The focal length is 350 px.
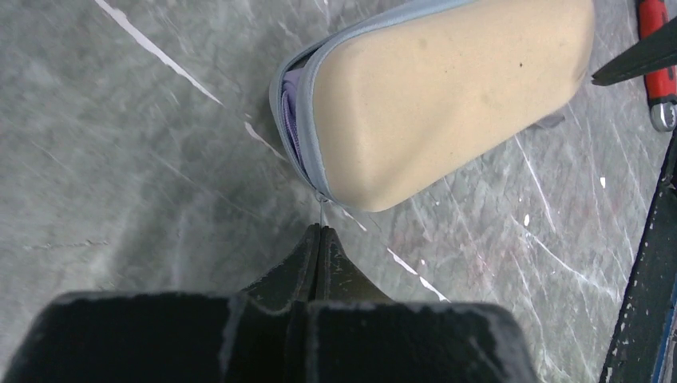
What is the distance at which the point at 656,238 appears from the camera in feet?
1.045

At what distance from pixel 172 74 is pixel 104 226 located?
69 mm

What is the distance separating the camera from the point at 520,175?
243mm

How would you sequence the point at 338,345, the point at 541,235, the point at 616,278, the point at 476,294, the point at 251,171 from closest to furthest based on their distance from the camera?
the point at 338,345
the point at 251,171
the point at 476,294
the point at 541,235
the point at 616,278

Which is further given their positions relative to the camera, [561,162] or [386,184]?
[561,162]

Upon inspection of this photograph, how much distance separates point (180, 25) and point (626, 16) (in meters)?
0.406

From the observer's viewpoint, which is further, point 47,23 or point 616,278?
point 616,278

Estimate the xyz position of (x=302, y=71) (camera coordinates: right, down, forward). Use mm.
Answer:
(-13, -45, 127)

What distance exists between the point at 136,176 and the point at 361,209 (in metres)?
0.092

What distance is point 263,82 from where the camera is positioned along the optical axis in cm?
16.6

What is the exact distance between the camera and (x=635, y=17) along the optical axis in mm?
339

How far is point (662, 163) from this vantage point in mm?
339

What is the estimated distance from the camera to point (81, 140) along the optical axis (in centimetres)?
13.2

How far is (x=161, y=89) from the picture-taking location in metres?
0.146

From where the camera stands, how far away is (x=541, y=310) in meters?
0.241

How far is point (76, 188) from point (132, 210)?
0.067ft

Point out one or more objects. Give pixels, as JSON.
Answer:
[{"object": "thin zip pull cord", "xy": [322, 203]}]

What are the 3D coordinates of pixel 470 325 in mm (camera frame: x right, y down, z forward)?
(13, 12, 32)
